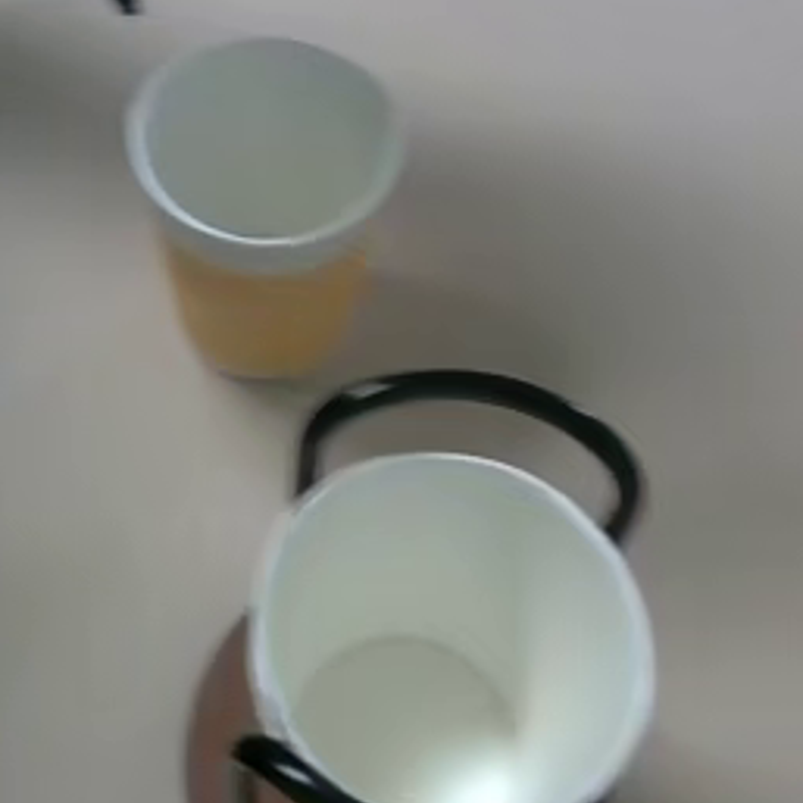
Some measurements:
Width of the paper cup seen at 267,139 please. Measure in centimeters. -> 6.5 cm.
